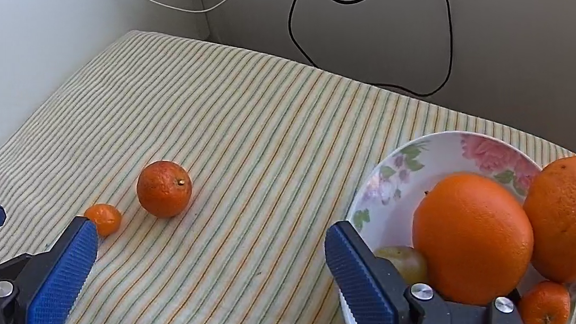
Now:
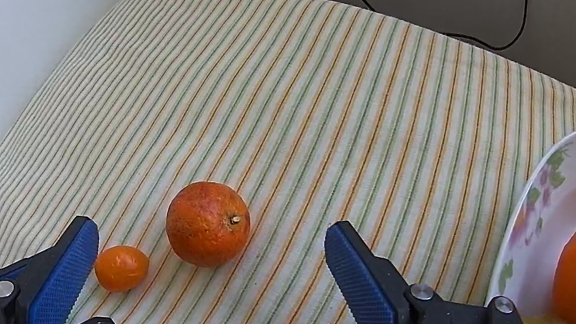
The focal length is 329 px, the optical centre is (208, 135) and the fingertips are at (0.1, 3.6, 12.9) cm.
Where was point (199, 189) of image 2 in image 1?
[162, 162]
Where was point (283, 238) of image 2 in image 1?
[213, 202]
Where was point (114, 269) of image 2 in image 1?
[97, 216]
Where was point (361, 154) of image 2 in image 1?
[271, 152]
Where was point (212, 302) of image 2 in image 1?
[164, 243]
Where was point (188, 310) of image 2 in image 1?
[146, 248]
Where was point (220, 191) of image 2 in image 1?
[174, 166]
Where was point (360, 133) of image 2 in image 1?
[272, 139]
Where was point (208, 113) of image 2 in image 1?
[173, 124]
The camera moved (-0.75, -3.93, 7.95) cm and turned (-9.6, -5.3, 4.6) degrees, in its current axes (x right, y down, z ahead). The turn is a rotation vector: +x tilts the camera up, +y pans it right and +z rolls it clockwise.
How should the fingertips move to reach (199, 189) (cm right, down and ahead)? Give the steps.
In image 1: (162, 162)
Lens distortion: small
Corrected for the turn = (162, 162) rotated by (9.6, 5.3, -4.6) degrees = (193, 109)
Parallax in y = 109 - 189 = -80 px
Pixels from centre = 109 - 135 = -26 px
Depth = (focal length * move down - pixels from centre * move ahead) / parallax = (329 * (-3.93) - (-26) * 7.95) / (-80) = (-1292.97 - (-206.7)) / (-80) = -1086.27 / (-80) = 13.6 cm
Right of the camera = (x - centre x) * depth / focal length = (199 - 208) * 13.6 / 329 = -0.4 cm
Down from the camera = (y - centre y) * depth / focal length = (189 - 135) * 13.6 / 329 = 2.2 cm
Offset = (right, down, depth) - fingertips = (-0.4, 2.2, 13.6) - (0.1, 3.6, 12.9) = (-0.5, -1.4, 0.7) cm
Between the fingers? maybe
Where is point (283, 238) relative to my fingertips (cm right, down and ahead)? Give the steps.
In image 1: (213, 202)
Lens distortion: small
Corrected for the turn = (213, 202) rotated by (9.6, 5.3, -4.6) degrees = (246, 144)
Parallax in y = 144 - 238 = -94 px
Pixels from centre = 144 - 135 = 9 px
Depth = (focal length * move down - pixels from centre * move ahead) / parallax = (329 * (-3.93) - 9 * 7.95) / (-94) = (-1292.97 - 71.55) / (-94) = -1364.52 / (-94) = 14.5 cm
Right of the camera ≈ 3.5 cm
Down from the camera ≈ 4.8 cm
Offset = (right, down, depth) - fingertips = (3.5, 4.8, 14.5) - (0.1, 3.6, 12.9) = (3.4, 1.2, 1.6) cm
Between the fingers? maybe
